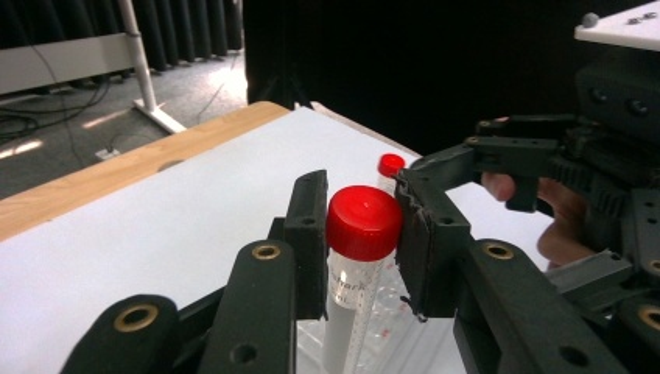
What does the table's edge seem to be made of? Light wood
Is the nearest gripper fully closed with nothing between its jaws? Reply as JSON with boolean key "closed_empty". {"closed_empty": false}
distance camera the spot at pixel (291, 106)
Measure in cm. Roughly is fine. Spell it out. One hundred sixty-one centimetres
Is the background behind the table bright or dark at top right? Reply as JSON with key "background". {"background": "dark"}
